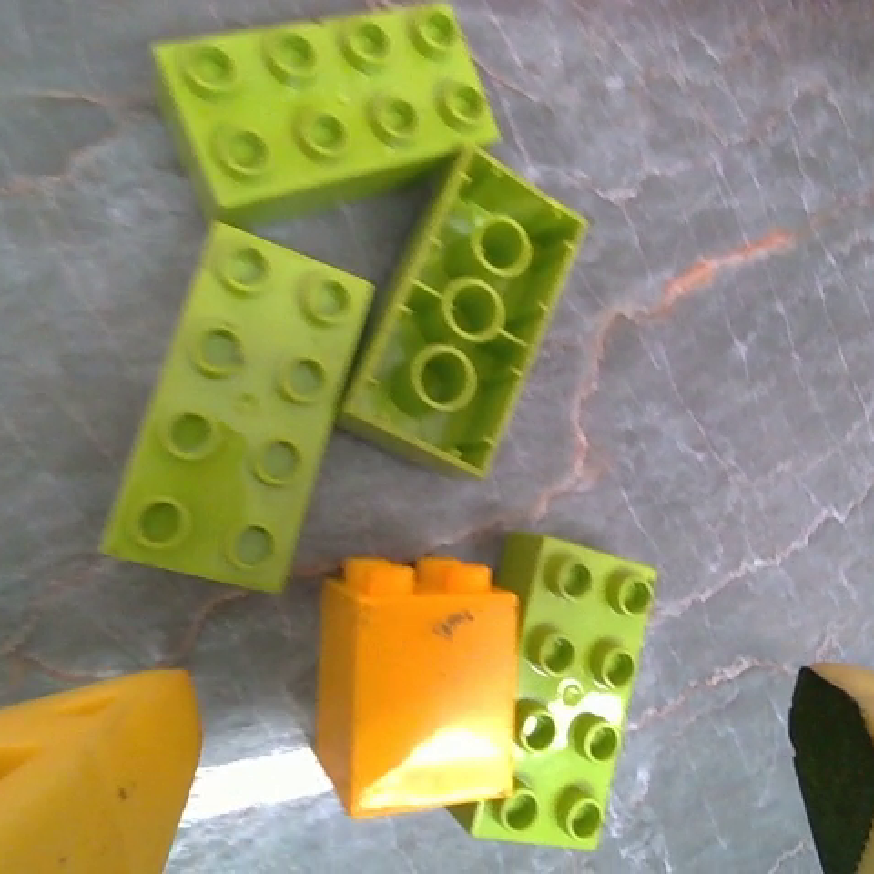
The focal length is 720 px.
<question>Does the green brick located at (x=585, y=599) appear to the left or to the right of the lime green lego located at (x=241, y=414) in the frame?
1. right
2. left</question>
<answer>1.</answer>
<question>Should the gripper be moved down or up in the picture so that it moves toward the lime green lego located at (x=241, y=414)?
1. up
2. down</question>
<answer>1.</answer>
<question>In this photo, which way must the green brick located at (x=585, y=599) travel vertically to reach the lime green lego located at (x=241, y=414): up or down?
1. down
2. up</question>
<answer>2.</answer>
